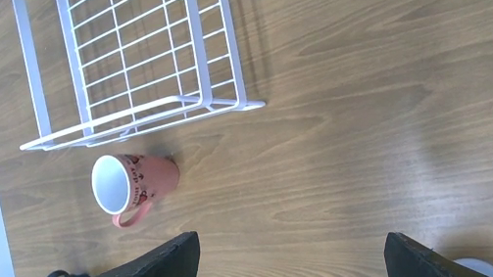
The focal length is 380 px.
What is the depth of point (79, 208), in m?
0.62
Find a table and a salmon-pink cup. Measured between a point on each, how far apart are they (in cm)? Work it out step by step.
Table: pixel (290, 243), depth: about 43.5 cm
Salmon-pink cup: pixel (131, 183), depth: about 42.4 cm
Gap across the image: about 19.0 cm
Depth gap = 43.5 - 42.4 = 1.1 cm
Total distance = sqrt(gap across the image^2 + depth gap^2) = sqrt(19.0^2 + 1.1^2) = 19.0 cm
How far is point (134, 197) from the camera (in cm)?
43.1
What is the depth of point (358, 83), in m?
0.37
